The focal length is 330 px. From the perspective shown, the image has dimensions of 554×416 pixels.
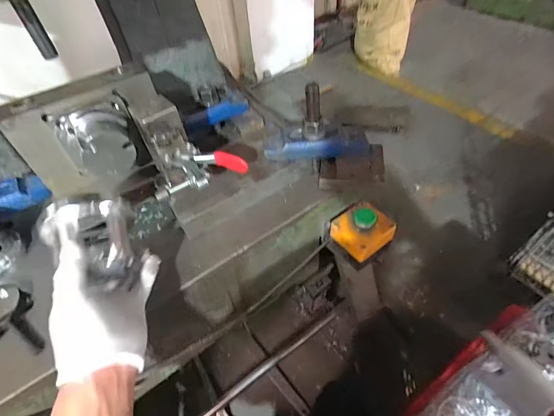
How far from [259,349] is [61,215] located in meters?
0.936

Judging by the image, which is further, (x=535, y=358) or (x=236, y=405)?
(x=236, y=405)

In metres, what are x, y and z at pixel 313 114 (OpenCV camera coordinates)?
(0.053, -0.135, 0.470)

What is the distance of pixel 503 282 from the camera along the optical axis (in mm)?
1247

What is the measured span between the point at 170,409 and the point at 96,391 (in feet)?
3.215

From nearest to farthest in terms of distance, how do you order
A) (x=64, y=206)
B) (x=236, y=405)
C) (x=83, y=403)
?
1. (x=83, y=403)
2. (x=64, y=206)
3. (x=236, y=405)

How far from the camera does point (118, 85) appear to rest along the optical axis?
1.532ft

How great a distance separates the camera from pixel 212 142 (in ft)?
2.146

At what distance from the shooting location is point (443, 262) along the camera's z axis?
1482mm

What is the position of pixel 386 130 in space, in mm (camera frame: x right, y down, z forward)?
(670, -472, 1997)

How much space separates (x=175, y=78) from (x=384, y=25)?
1.915 m

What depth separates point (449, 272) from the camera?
1484mm

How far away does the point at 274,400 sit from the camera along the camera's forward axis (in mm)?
1015

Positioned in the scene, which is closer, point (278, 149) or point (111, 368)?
point (111, 368)

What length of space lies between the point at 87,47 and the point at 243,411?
5.929 feet

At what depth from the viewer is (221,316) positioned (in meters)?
0.522

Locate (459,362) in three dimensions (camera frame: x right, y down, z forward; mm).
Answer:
(449, 381, 804)

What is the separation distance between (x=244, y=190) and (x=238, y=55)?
2053 millimetres

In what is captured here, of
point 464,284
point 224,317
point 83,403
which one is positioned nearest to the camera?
point 83,403

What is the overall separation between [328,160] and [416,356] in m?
0.925

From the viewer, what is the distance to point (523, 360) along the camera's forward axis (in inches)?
19.87

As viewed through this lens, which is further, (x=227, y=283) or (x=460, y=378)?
(x=460, y=378)

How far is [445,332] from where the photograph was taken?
1.168 metres
